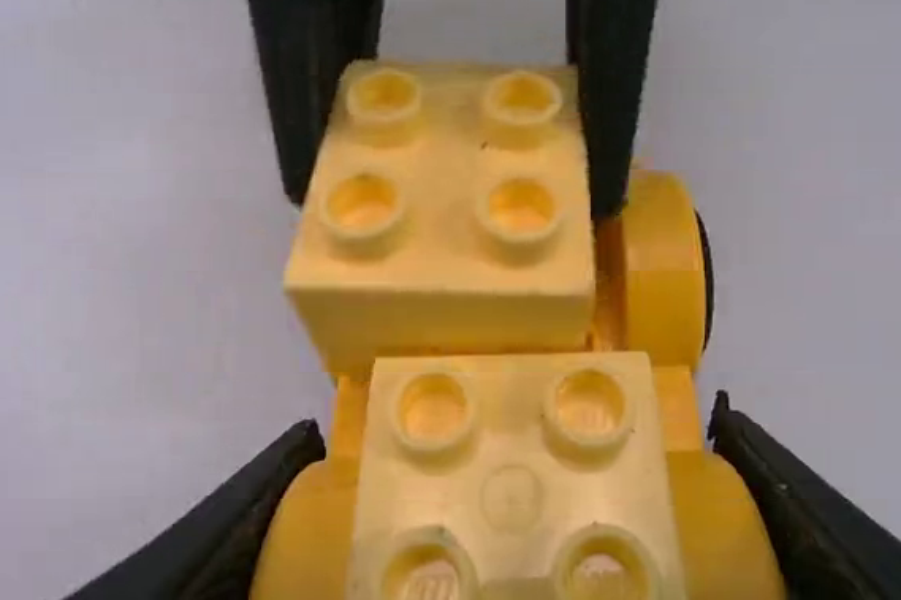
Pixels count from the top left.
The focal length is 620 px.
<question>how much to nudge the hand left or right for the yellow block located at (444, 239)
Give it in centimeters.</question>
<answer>0.8 cm to the left</answer>
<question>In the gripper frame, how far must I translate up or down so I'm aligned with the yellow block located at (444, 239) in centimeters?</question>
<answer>4.1 cm up</answer>
